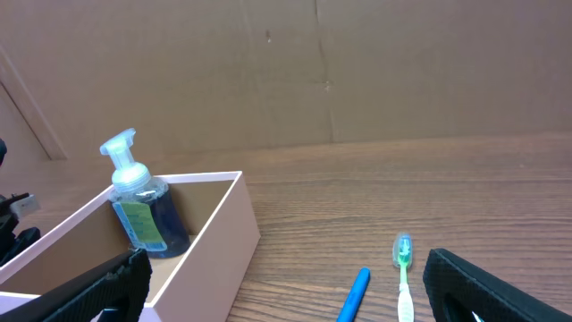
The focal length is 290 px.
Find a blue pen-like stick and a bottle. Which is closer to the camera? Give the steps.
Blue pen-like stick: at (352, 303), depth ≈ 26.9 cm
Bottle: at (139, 197), depth ≈ 35.2 cm
Depths: 26.9 < 35.2
Closer to the camera: blue pen-like stick
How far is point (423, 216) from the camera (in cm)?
37.4
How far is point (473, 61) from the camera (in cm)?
49.7
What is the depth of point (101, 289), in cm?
7.3
